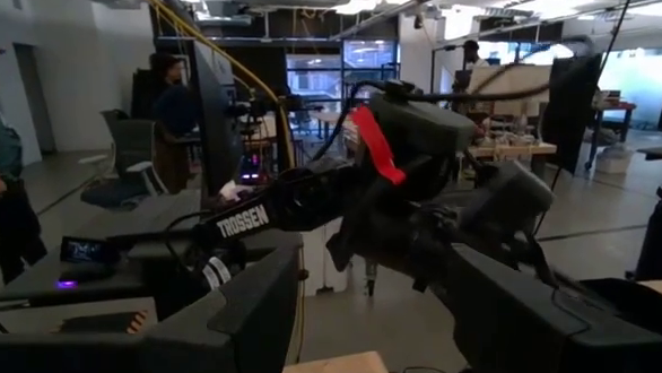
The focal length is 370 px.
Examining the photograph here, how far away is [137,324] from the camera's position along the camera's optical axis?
2.188 m

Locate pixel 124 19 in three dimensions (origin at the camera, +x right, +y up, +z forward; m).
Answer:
(-2.944, 2.378, 5.256)

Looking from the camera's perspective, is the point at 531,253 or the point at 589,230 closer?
the point at 531,253

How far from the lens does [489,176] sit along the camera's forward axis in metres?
0.272

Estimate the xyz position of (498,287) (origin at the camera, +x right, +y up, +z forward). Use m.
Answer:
(0.035, -0.021, 0.074)

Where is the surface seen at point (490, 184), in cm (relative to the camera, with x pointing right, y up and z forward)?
(11.7, 0.1, 26.4)

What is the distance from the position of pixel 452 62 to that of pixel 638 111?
2.372 metres

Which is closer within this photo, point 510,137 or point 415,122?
point 415,122

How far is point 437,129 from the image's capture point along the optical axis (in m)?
0.239

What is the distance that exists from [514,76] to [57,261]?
7.663ft

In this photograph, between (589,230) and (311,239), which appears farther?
(589,230)

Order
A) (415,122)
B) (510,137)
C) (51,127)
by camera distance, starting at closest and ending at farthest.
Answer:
(415,122)
(510,137)
(51,127)

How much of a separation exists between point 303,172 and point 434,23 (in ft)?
17.554

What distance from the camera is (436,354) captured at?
6.317ft

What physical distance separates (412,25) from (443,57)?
0.596 metres

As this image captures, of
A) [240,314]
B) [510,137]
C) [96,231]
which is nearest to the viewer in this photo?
[240,314]

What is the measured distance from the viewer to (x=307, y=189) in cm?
30.4

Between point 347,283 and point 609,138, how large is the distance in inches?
172.08

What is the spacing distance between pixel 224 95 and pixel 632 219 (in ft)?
13.023

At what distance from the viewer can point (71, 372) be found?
0.115 ft

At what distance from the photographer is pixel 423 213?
0.898 feet

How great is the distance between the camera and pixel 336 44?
4.992 m

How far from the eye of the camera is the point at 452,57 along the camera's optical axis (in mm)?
4997
